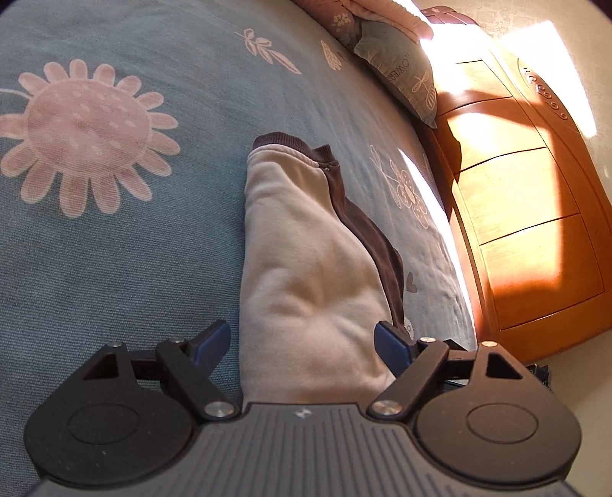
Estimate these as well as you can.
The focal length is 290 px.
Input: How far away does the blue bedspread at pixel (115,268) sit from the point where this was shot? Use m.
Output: 0.125 m.
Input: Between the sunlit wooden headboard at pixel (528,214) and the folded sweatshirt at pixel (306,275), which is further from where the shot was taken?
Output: The sunlit wooden headboard.
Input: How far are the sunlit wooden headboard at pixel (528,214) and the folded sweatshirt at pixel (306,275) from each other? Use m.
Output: 0.840 m.
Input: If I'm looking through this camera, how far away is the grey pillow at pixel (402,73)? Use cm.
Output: 70.8 cm.
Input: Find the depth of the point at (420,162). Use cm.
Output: 76.6 cm.
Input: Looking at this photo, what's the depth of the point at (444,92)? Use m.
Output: 0.885 m.
